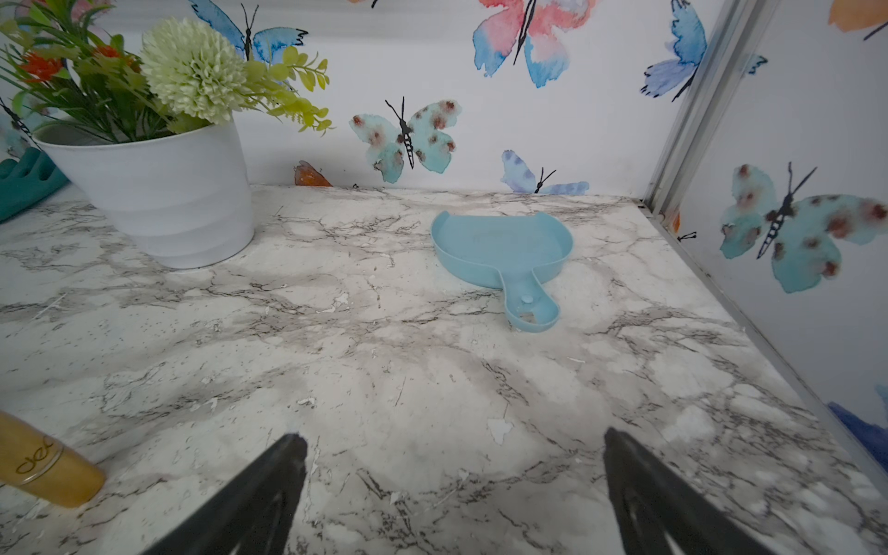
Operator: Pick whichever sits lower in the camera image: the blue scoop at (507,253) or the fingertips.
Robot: The fingertips
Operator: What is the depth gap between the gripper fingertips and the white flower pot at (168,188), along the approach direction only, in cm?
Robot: 18 cm
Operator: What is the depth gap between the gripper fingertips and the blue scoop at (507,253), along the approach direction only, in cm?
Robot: 23 cm
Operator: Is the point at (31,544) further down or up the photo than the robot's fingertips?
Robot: Down
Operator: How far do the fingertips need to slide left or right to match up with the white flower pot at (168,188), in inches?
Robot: Left 9 in
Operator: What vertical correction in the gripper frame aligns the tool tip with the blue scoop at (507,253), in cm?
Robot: Down 3 cm
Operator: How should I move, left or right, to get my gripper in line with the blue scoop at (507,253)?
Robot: Right
